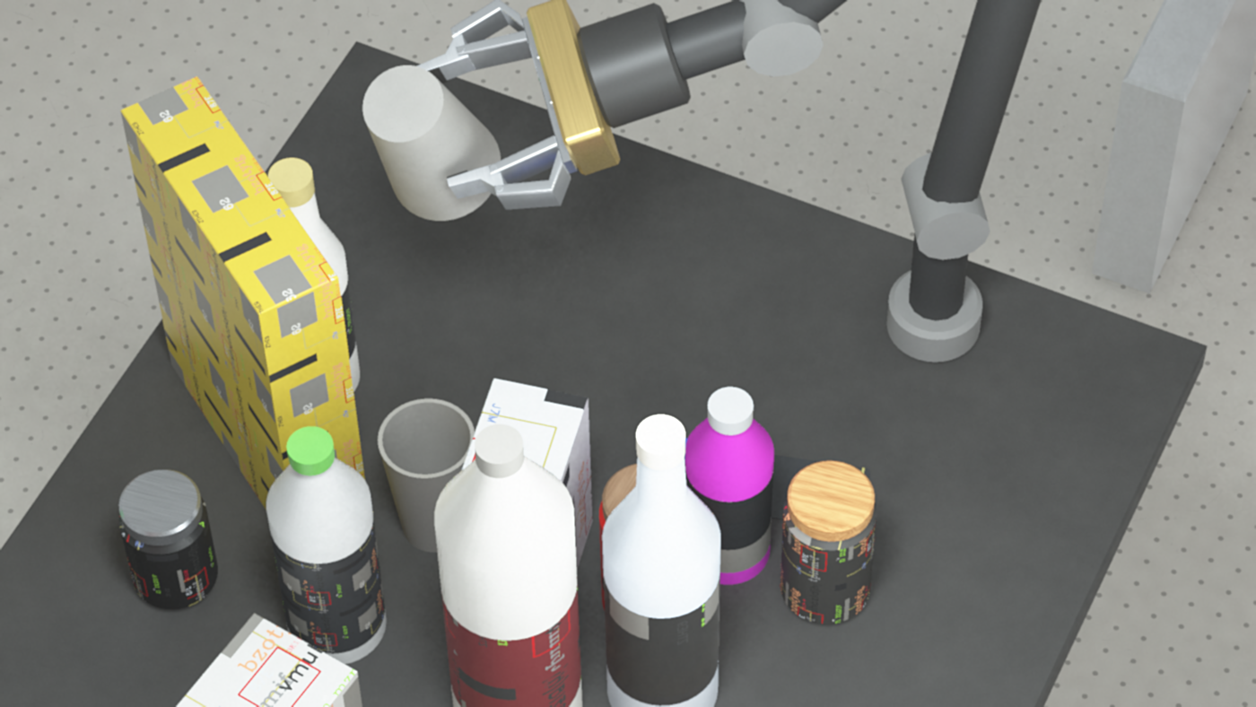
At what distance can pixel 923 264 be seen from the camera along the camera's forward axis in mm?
2428

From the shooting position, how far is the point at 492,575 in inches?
83.19

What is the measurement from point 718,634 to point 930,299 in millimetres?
337

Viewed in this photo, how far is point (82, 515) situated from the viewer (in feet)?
7.944

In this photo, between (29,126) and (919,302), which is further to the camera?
(29,126)

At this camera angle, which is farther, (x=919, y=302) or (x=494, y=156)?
(x=919, y=302)

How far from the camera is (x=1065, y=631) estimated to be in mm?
2354

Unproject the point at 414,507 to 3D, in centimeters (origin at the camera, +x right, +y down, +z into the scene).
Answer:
(-14.7, 10.6, 234.6)

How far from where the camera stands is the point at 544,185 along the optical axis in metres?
2.209

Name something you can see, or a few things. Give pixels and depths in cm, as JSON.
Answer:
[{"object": "cup", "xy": [423, 461], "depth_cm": 239.1}]

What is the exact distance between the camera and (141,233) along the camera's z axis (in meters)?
3.783

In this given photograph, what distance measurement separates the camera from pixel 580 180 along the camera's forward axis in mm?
2601

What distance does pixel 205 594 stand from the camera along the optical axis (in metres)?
2.371

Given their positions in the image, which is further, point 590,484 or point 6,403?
point 6,403

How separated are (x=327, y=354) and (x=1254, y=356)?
1674 mm

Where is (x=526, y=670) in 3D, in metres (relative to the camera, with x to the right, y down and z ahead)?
(-0.066, 0.206, 2.205)

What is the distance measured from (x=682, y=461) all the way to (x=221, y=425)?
46.4 cm

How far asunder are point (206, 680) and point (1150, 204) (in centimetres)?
162.9
